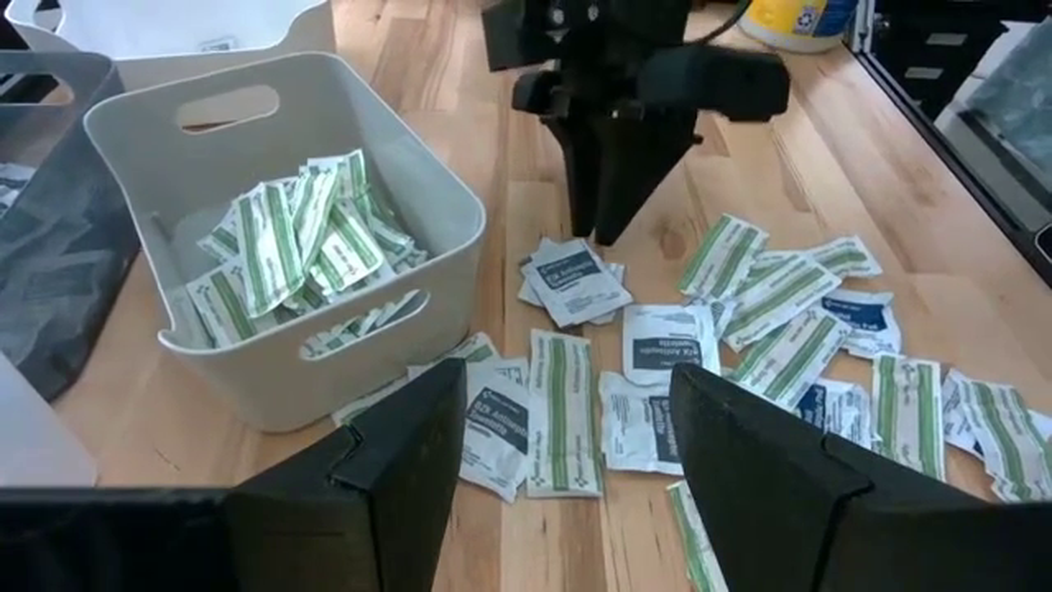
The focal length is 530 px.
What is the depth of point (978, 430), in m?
0.269
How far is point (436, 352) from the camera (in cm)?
27.7
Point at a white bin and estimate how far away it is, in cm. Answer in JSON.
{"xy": [184, 171], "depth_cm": 31.9}
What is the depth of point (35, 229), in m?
0.242
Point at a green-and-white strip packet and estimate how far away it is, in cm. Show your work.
Position in the image: (564, 446)
Edges: (530, 413), (592, 413)
Size in the image = 592 - 530 = 62 px
True size ≈ 3.1 cm
Distance from the camera = focal length × true size / size in the image = 530 × 3.1 / 62 = 26.5 cm
